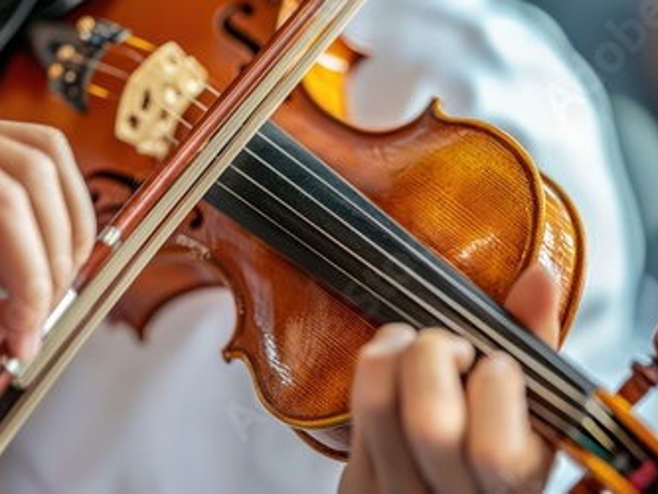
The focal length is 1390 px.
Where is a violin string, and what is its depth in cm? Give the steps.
Location: (536, 368)
Edges: (74, 60), (647, 455)
Span in the image = sqrt((647 - 74)^2 + (455 - 60)^2) = 696 px
Real span ≈ 29.8 cm
Distance = focal length * real span / span in the image = 1390 * 29.8 / 696 = 59.5 cm
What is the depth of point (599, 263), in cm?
89.1
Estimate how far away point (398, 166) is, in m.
0.69
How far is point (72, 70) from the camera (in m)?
0.70
